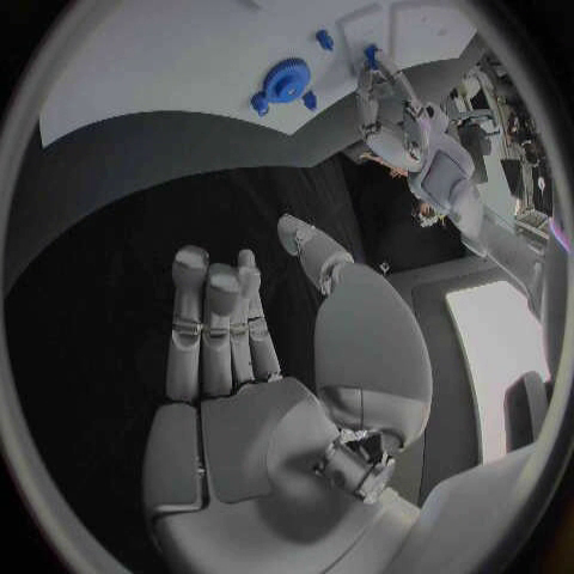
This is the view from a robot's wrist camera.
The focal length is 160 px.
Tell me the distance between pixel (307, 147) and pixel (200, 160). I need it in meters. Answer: 0.365 m
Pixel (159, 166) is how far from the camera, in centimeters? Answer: 17.4 cm
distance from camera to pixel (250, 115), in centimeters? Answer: 18.3 cm
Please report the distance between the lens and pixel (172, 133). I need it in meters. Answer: 0.136 m
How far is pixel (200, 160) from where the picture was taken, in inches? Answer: 9.2 in
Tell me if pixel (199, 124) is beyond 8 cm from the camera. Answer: yes
